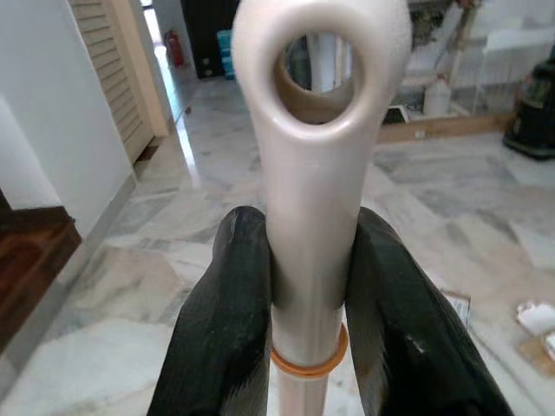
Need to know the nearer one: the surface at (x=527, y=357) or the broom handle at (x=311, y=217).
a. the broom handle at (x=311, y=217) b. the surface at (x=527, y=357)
a
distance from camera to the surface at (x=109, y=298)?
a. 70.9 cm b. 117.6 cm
b
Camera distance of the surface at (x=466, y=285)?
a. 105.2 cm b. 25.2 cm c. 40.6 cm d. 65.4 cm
a
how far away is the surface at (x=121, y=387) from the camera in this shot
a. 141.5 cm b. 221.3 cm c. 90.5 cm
c
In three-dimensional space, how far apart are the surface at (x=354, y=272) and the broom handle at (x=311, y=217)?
2.3 cm
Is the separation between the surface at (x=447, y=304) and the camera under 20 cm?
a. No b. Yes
b
